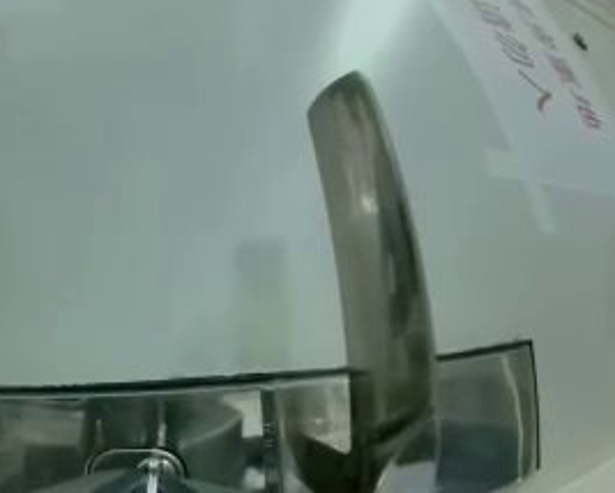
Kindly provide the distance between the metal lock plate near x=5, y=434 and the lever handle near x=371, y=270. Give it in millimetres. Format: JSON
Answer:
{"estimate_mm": 154}
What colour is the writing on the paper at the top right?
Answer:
Red
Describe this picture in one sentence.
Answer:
A close-up of a pale surface with a shiny metal lever handle on a metal plate, and a paper sign with handwriting in the upper right corner.
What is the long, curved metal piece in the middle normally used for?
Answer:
Opening a door
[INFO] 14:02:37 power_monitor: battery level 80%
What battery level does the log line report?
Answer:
The log line reports a battery level of 80%.
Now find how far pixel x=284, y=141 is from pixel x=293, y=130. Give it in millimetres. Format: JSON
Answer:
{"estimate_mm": 10}
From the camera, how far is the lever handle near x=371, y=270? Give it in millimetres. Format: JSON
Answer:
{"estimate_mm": 103}
